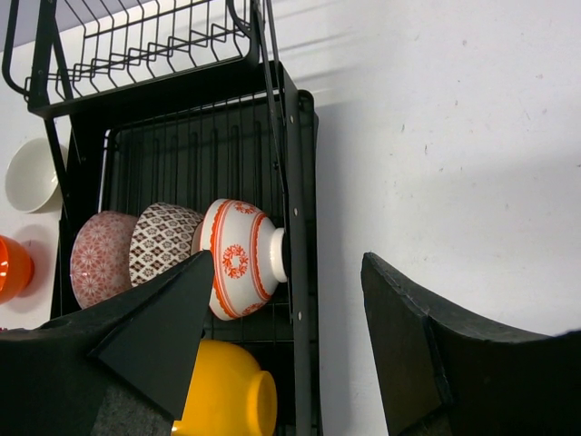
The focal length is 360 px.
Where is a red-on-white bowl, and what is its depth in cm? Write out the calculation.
Location: (242, 240)
Edges: (239, 201), (246, 314)
Size in the image = √((246 - 239)² + (314 - 201)²) = 113 px
Physical size ≈ 10.1 cm
Depth = focal length × physical size / size in the image = 360 × 10.1 / 113 = 32.2 cm
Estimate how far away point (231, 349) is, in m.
0.305
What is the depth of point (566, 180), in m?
0.349
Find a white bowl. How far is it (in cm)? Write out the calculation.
Location: (31, 182)
Edges: (22, 147), (37, 209)
Size in the image = √((37 - 22)² + (209 - 147)²) = 64 px
Physical size ≈ 9.6 cm
Depth = focal length × physical size / size in the image = 360 × 9.6 / 64 = 54.0 cm
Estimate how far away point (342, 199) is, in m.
0.418
